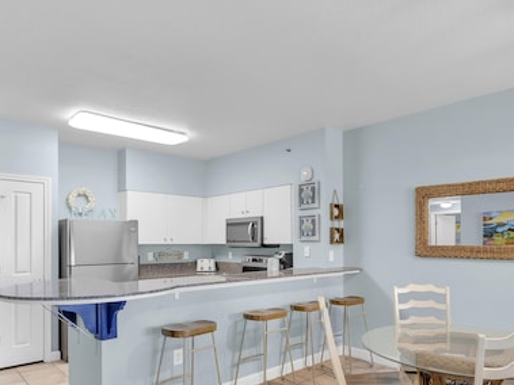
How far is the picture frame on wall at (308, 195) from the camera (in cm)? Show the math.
Endpoints: (308, 181), (308, 209)
Actual span ≈ 31.9 cm
Span in pixels = 209 - 181 = 28 px
Focal length ≈ 390 px
Depth = focal length × actual span / span in pixels = 390 × 31.9 / 28 = 444.3 cm
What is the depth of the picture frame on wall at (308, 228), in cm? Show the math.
Endpoints: (308, 214), (308, 242)
Actual span ≈ 31.8 cm
Span in pixels = 242 - 214 = 28 px
Depth = focal length × actual span / span in pixels = 390 × 31.8 / 28 = 442.9 cm
